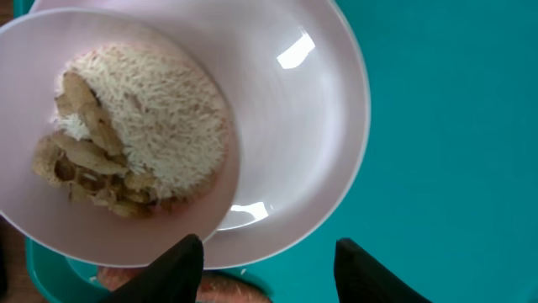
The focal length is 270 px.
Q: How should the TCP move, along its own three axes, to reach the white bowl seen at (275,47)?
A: Right 0.2 inches, up 2.3 inches, forward 3.7 inches.
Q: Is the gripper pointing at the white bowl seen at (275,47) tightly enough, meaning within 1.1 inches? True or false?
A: False.
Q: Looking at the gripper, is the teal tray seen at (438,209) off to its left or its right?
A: Right.
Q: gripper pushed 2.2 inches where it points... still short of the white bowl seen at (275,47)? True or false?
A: True.
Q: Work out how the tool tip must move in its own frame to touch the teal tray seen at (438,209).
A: Right 5.0 inches, down 2.2 inches, forward 3.7 inches.
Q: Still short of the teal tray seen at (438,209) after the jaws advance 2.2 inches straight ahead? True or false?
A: True.
